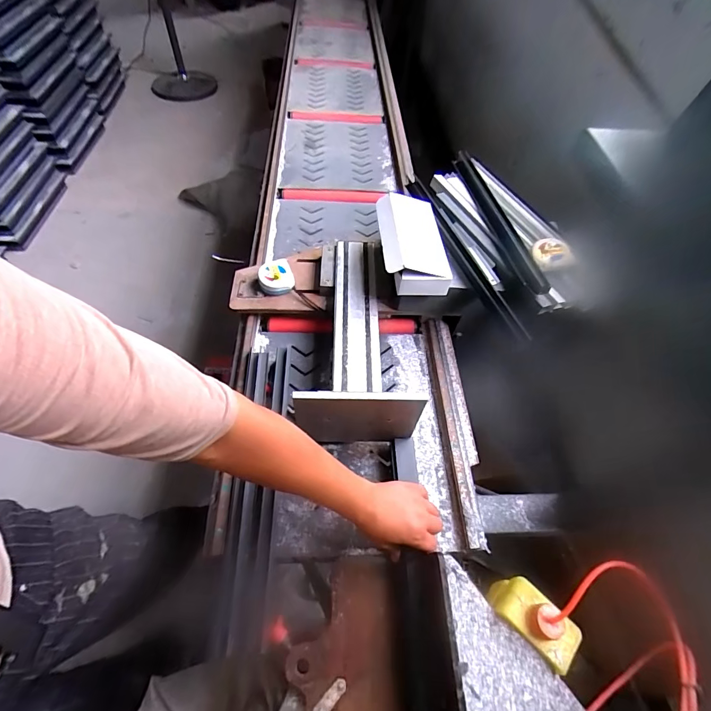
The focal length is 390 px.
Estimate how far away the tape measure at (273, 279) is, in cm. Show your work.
Opposite edges: (257, 278), (294, 278)
Real span ≈ 7.4 cm
Span in pixels = 294 − 257 = 37 px
Distance = focal length × real span / span in pixels = 390 × 7.4 / 37 = 78.0 cm
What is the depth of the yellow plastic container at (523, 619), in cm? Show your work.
Opposite edges: (493, 582), (572, 662)
Real span ≈ 15.1 cm
Span in pixels = √((572 − 493)² + (662 − 582)²) = 112 px
Distance = focal length × real span / span in pixels = 390 × 15.1 / 112 = 52.6 cm
